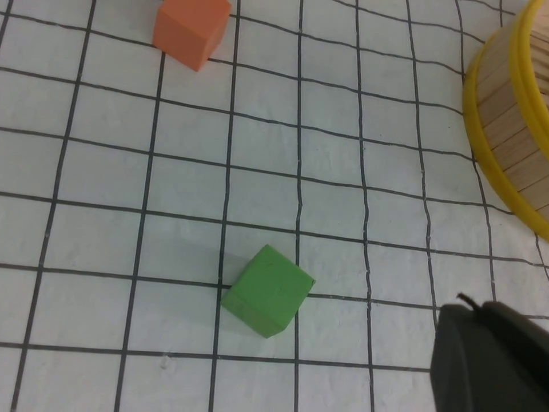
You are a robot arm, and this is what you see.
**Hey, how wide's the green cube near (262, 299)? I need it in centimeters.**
3.6 centimeters or so.

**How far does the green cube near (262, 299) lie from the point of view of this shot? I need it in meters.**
That's 0.275 meters.

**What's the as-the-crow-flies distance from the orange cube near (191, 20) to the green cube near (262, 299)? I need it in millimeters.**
Straight line: 180 millimeters.

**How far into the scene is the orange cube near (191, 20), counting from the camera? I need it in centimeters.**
The depth is 32.6 centimeters.

